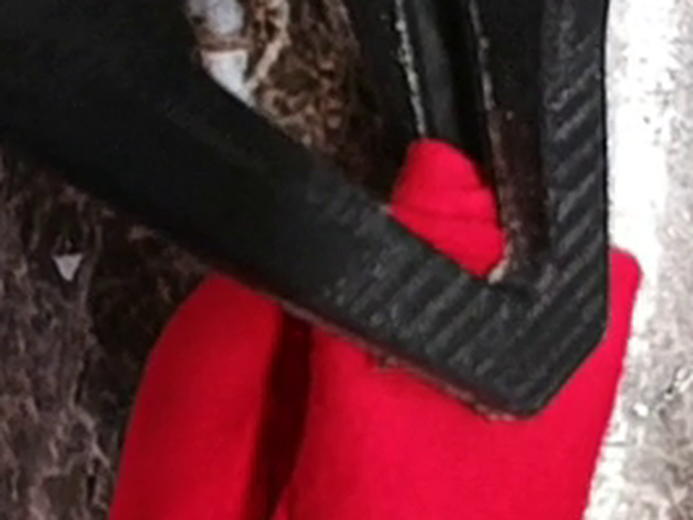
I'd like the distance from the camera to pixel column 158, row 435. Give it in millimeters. about 102 mm
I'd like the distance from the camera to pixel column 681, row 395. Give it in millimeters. about 113 mm
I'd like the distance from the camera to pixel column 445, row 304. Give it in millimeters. about 76 mm
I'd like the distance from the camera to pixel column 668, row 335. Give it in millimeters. about 114 mm
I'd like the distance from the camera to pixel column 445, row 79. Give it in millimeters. about 85 mm
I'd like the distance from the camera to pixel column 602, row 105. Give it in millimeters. about 78 mm
